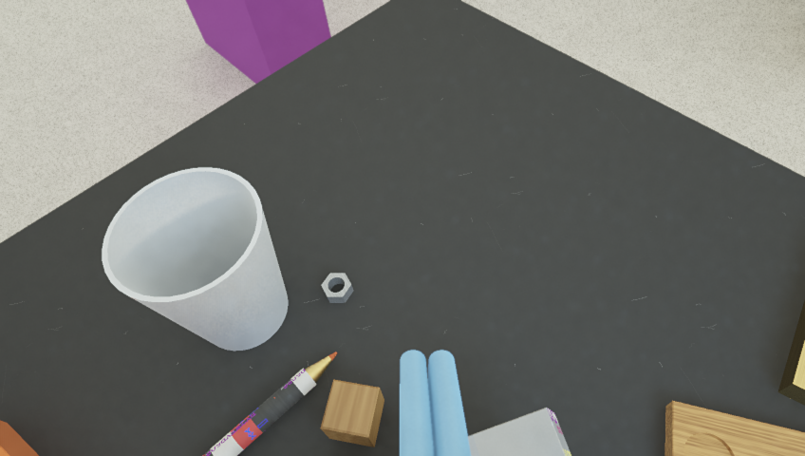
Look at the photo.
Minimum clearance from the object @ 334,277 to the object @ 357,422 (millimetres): 65
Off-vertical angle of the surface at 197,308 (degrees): 7
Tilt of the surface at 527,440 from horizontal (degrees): 22
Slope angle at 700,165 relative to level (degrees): 0
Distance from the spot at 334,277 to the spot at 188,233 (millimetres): 104
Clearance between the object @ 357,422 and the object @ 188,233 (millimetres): 63
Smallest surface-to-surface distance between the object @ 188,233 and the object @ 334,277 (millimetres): 26
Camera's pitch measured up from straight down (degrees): 34
